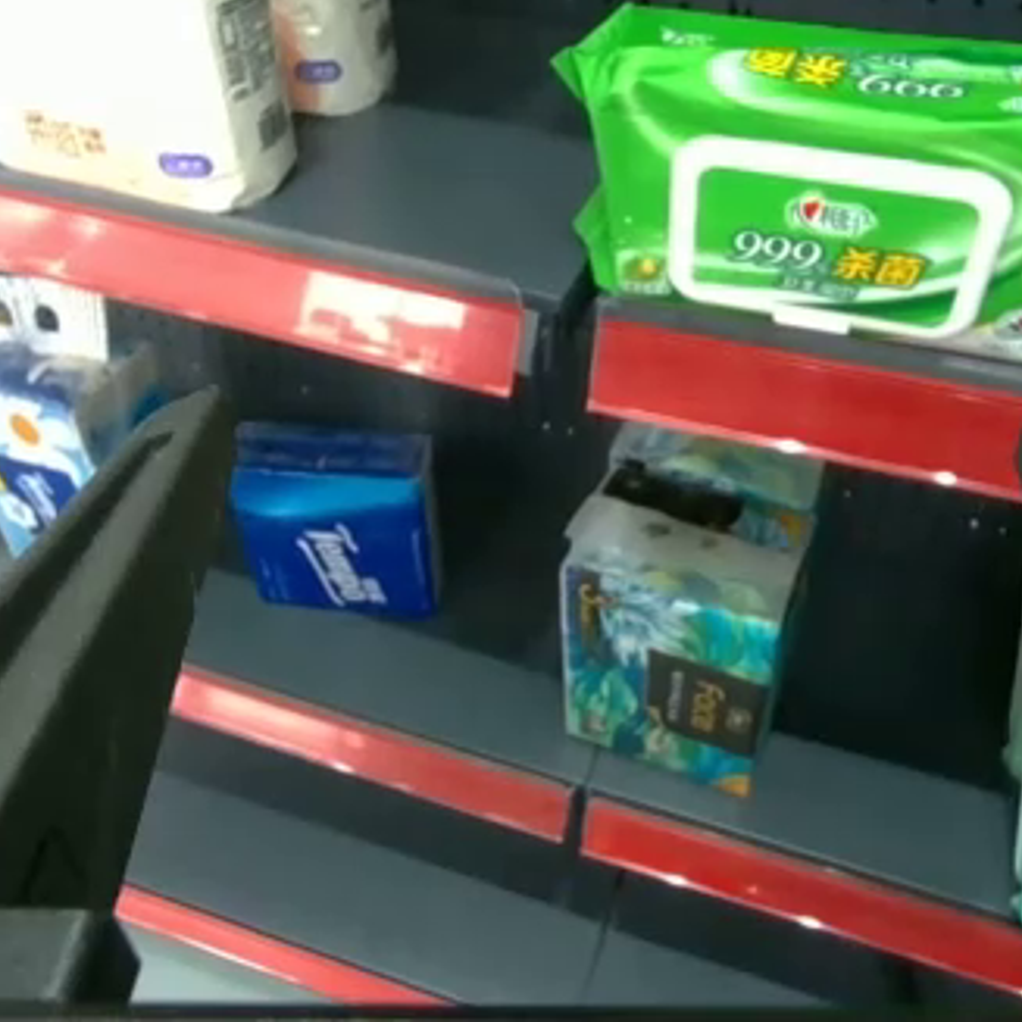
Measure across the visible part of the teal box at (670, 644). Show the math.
Real size ~ 13.3 cm
Opposite edges: (561, 612), (777, 675)
Size in the image = sqrt((777 - 561)**2 + (675 - 612)**2) = 225 px
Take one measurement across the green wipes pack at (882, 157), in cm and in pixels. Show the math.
Real size ~ 10.8 cm
Opposite edges: (870, 333), (892, 34)
Size in the image = sqrt((892 - 870)**2 + (333 - 34)**2) = 300 px
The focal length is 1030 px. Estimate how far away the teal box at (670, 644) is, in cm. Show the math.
Depth = focal length * real size / size in the image = 1030 * 13.3 / 225 = 60.9 cm
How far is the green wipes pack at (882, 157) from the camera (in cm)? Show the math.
Depth = focal length * real size / size in the image = 1030 * 10.8 / 300 = 37.1 cm
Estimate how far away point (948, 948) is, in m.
0.64
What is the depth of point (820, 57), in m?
0.36
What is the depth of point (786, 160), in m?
0.35
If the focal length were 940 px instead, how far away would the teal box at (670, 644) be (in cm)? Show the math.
Depth = focal length * real size / size in the image = 940 * 13.3 / 225 = 55.6 cm
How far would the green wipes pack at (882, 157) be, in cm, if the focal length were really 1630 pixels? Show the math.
Depth = focal length * real size / size in the image = 1630 * 10.8 / 300 = 58.7 cm
